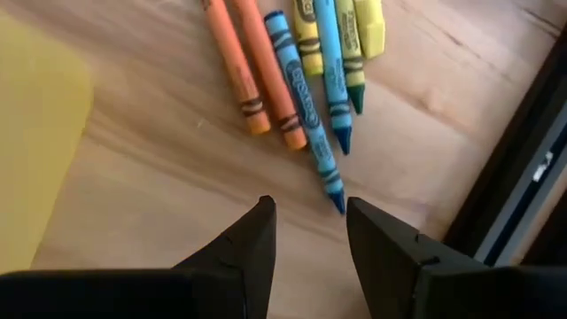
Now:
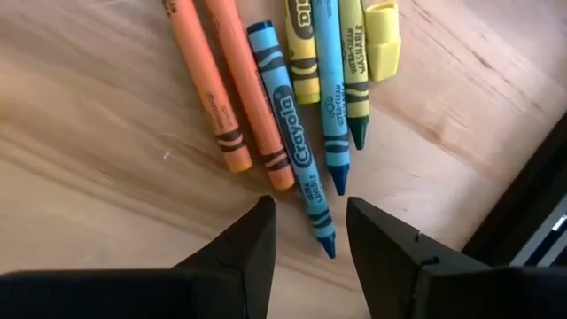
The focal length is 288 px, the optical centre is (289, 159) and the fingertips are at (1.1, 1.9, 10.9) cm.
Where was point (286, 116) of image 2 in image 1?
[297, 85]
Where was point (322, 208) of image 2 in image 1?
[331, 165]
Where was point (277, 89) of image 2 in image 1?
[289, 63]
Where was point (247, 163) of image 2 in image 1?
[266, 125]
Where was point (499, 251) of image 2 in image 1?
[488, 207]
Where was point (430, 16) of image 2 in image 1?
[406, 3]
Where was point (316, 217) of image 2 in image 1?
[326, 174]
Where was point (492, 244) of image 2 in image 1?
[481, 203]
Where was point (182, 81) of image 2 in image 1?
[214, 62]
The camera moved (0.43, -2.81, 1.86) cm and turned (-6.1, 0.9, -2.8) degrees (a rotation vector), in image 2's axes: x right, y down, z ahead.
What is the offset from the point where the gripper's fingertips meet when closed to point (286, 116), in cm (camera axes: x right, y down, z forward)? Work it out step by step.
Match in image 1: (297, 85)
Lens distortion: small
Without the rotation = (297, 85) rotated by (6.1, -0.9, 2.8) degrees = (297, 52)
Shift in y = 52 - 116 = -64 px
Pixels from centre = 52 - 159 = -107 px
Depth = (focal length * move down - pixels from centre * move ahead) / shift = (288 * (-2.81) - (-107) * 1.86) / (-64) = (-809.28 - (-199.02)) / (-64) = -610.26 / (-64) = 9.5 cm
Right of the camera = (x - centre x) * depth / focal length = (286 - 289) * 9.5 / 288 = -0.1 cm
Down from the camera = (y - centre y) * depth / focal length = (116 - 159) * 9.5 / 288 = -1.4 cm
From the fingertips = (right, down, depth) - fingertips = (-0.1, -1.4, 9.5) - (1.1, 1.9, 10.9) = (-1.2, -3.3, -1.4) cm
Between the fingers? no
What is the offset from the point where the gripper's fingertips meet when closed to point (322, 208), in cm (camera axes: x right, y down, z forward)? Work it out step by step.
Match in image 1: (331, 165)
Lens distortion: small
Without the rotation = (331, 165) rotated by (6.1, -0.9, 2.8) degrees = (327, 136)
Shift in y = 136 - 208 = -72 px
Pixels from centre = 136 - 159 = -23 px
Depth = (focal length * move down - pixels from centre * move ahead) / shift = (288 * (-2.81) - (-23) * 1.86) / (-72) = (-809.28 - (-42.78)) / (-72) = -766.5 / (-72) = 10.6 cm
Right of the camera = (x - centre x) * depth / focal length = (322 - 289) * 10.6 / 288 = 1.2 cm
Down from the camera = (y - centre y) * depth / focal length = (208 - 159) * 10.6 / 288 = 1.8 cm
From the fingertips = (right, down, depth) - fingertips = (1.2, 1.8, 10.6) - (1.1, 1.9, 10.9) = (0.1, -0.1, -0.3) cm
Between the fingers? yes
